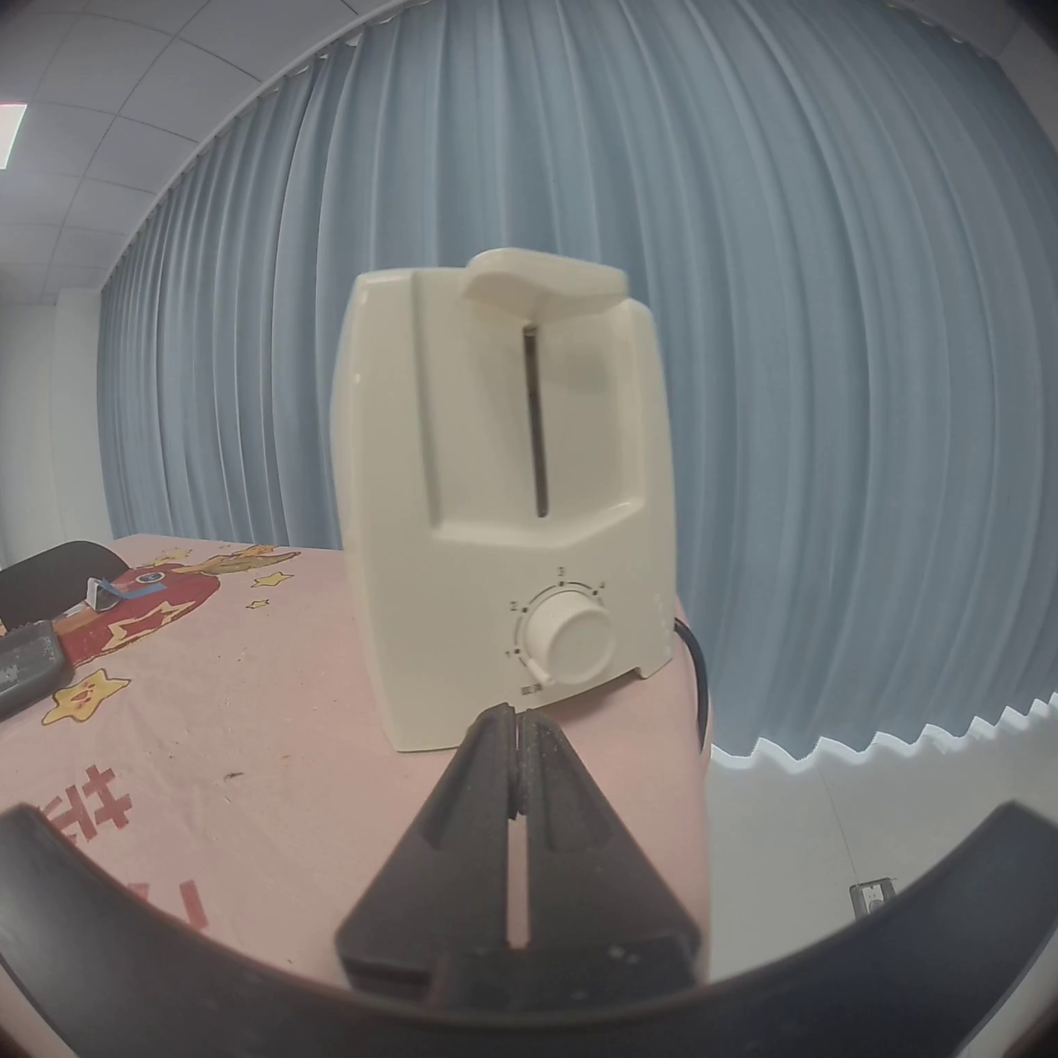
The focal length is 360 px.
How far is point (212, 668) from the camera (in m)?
0.154
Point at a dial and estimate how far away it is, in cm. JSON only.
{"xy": [568, 637], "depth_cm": 11.0}
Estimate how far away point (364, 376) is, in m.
0.090
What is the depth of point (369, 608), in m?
0.102
